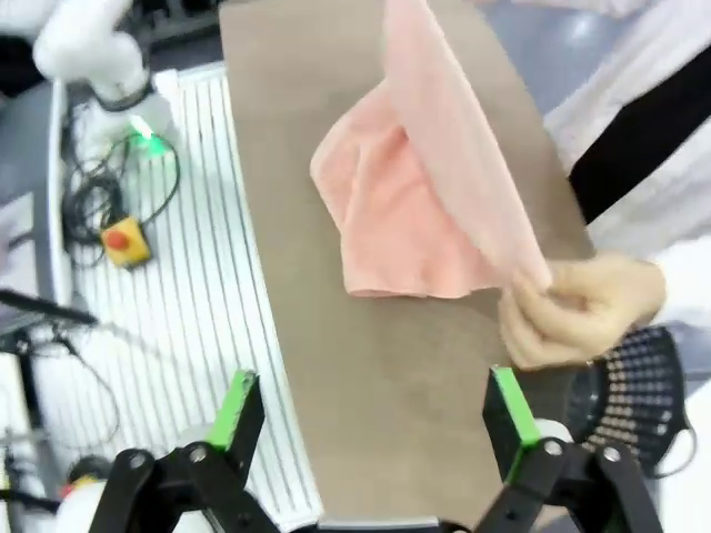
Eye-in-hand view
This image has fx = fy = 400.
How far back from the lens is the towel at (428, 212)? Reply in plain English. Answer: The camera is separated from the towel at (428, 212) by 23.1 inches.
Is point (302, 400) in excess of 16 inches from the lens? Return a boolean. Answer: true
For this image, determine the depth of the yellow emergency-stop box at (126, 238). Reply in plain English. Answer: The estimated depth of the yellow emergency-stop box at (126, 238) from the camera is 25.6 inches.
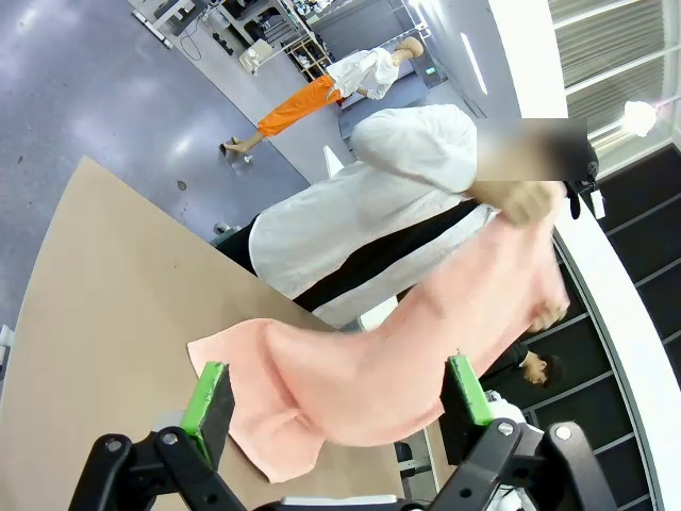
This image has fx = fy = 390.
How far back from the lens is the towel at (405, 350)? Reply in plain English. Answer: The camera is separated from the towel at (405, 350) by 28.2 inches.
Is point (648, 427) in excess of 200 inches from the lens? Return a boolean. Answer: false
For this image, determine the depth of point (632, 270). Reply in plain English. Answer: The estimated depth of point (632, 270) from the camera is 149.7 inches.
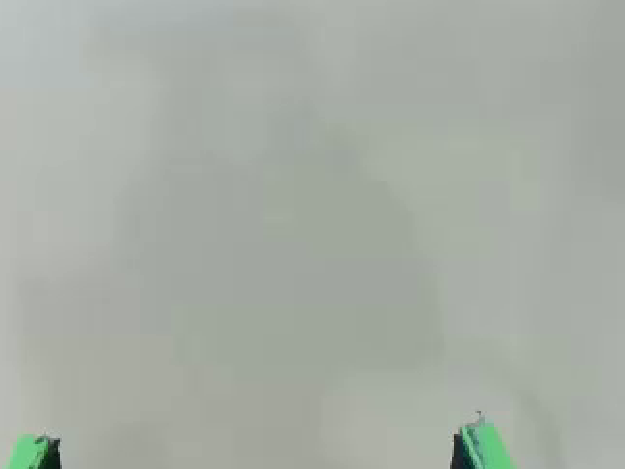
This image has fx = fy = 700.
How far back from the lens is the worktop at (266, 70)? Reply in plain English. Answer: The camera is separated from the worktop at (266, 70) by 10.4 inches.
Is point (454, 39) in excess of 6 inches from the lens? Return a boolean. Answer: true
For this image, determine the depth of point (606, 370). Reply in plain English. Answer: The estimated depth of point (606, 370) from the camera is 9.6 inches.
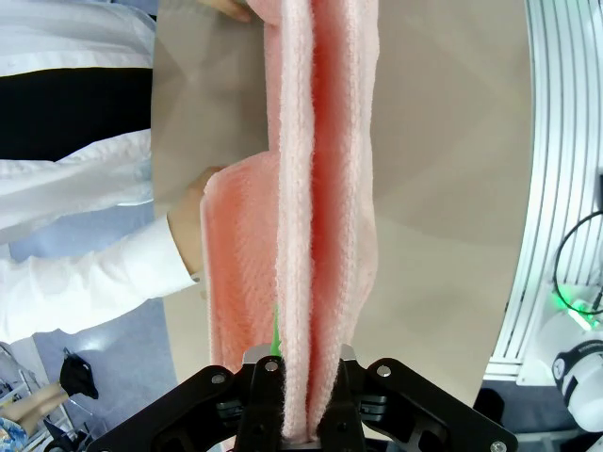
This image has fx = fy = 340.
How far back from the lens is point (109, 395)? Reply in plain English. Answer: The camera is separated from point (109, 395) by 88.6 inches.
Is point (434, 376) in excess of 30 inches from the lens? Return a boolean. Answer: false
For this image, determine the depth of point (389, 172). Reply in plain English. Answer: The estimated depth of point (389, 172) from the camera is 17.5 inches.
